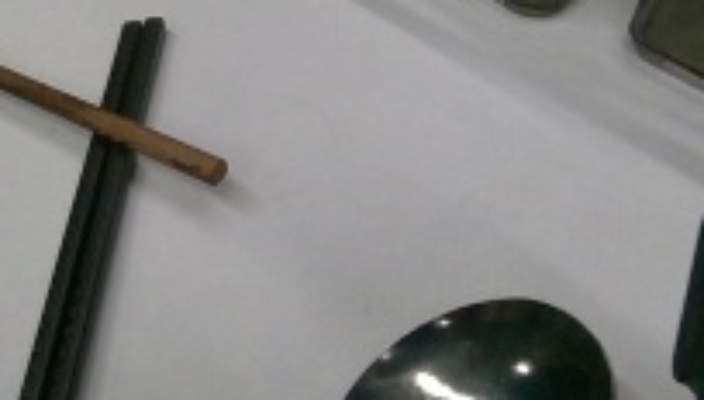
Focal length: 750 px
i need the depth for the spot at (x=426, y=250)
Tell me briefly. Roughly 17.8 centimeters from the viewpoint.
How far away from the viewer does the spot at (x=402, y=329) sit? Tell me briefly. 16.4 centimeters or so.
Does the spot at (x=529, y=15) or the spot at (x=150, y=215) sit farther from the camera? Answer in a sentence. The spot at (x=529, y=15) is more distant.
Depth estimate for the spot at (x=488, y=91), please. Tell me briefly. About 21.3 centimeters.
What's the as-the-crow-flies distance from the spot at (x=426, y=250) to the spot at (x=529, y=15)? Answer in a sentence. That's roughly 9.5 centimeters.
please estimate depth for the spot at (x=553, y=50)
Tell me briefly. Estimated at 22.5 centimeters.
